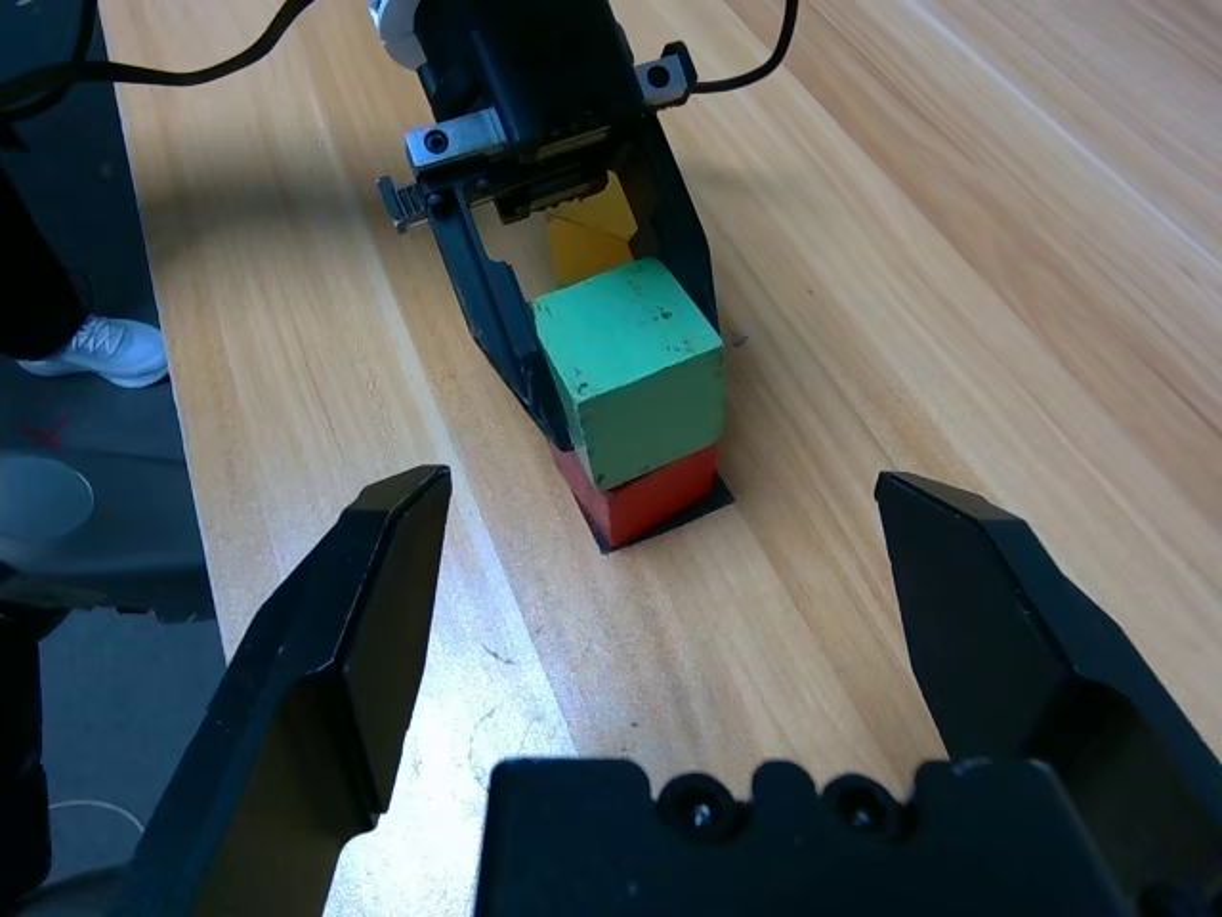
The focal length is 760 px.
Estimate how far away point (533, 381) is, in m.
0.200
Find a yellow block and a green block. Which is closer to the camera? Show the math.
Yellow block: pixel (592, 237), depth ≈ 27.2 cm
Green block: pixel (632, 373), depth ≈ 18.6 cm
Compare the depths: 18.6 < 27.2
Closer to the camera: green block
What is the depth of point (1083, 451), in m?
0.258
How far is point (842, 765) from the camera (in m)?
0.213
